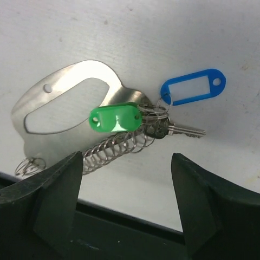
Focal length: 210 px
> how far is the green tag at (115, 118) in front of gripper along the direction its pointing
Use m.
Around 0.039 m to go.
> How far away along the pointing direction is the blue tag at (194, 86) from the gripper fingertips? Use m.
Looks like 0.048 m.
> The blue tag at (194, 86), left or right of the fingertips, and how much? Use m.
It comes to 0.051 m right.
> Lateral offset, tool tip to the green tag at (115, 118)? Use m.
Best guess: 0.010 m left.
